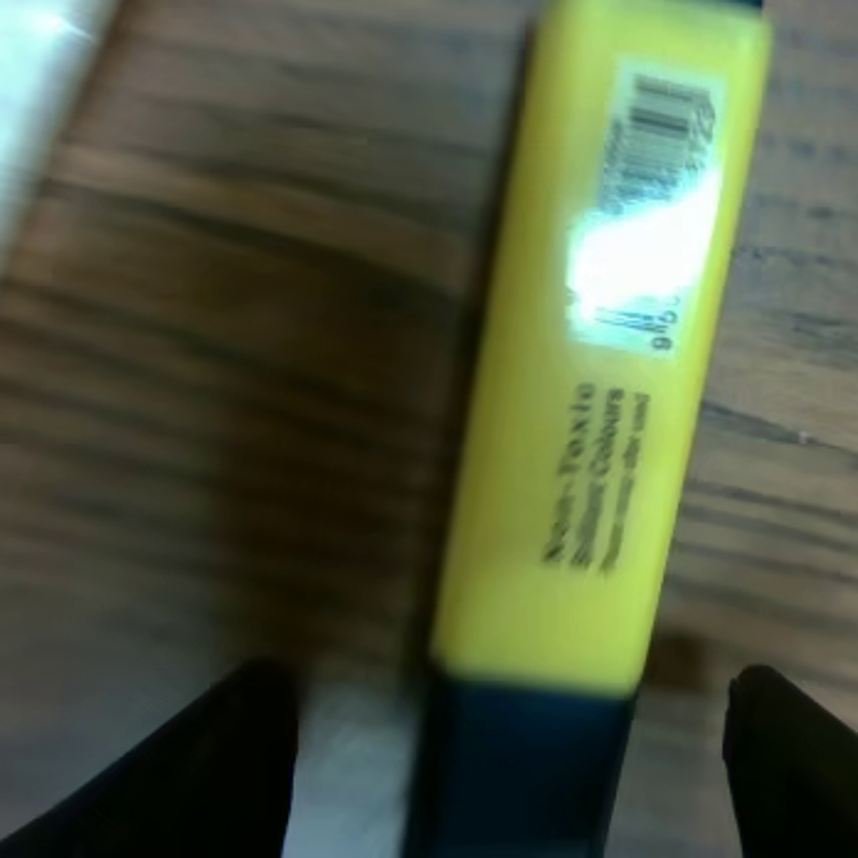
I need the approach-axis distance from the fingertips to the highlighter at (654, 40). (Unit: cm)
About 1.5 cm.
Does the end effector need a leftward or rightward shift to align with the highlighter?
Right.
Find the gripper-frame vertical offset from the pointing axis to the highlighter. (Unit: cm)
Up 7.2 cm.
